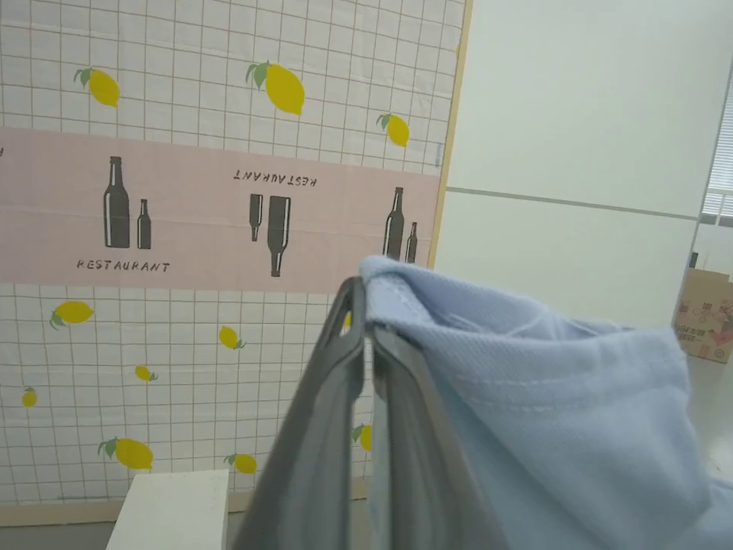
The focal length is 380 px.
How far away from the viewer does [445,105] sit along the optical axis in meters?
0.865

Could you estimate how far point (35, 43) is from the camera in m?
0.606

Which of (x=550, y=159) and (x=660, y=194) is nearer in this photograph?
(x=550, y=159)

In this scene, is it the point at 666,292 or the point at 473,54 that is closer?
the point at 473,54

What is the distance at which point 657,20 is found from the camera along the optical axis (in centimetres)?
118.9

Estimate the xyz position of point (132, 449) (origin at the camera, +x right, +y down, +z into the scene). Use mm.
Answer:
(-560, 419, 865)

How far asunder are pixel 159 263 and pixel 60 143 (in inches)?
11.41

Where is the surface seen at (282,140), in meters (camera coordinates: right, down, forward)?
(-0.180, -0.290, 0.780)

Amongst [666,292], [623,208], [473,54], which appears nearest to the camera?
[473,54]

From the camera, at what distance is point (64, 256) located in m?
0.715

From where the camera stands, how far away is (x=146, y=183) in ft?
2.377

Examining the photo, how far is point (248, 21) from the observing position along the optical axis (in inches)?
27.61

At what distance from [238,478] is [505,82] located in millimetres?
1349

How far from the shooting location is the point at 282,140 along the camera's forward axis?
78.0 cm

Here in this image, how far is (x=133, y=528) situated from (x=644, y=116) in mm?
1902

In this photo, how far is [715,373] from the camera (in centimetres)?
222.7

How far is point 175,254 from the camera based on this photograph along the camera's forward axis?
779 mm

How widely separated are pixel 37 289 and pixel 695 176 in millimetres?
2130

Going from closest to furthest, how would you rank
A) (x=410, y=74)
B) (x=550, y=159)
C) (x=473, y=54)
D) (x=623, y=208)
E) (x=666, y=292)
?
1. (x=410, y=74)
2. (x=473, y=54)
3. (x=550, y=159)
4. (x=623, y=208)
5. (x=666, y=292)

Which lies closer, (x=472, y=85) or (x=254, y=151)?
(x=254, y=151)

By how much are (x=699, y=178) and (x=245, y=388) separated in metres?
1.815

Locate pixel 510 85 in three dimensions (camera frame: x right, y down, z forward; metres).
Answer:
(0.436, -0.575, 1.115)

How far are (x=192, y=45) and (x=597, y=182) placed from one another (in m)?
1.315
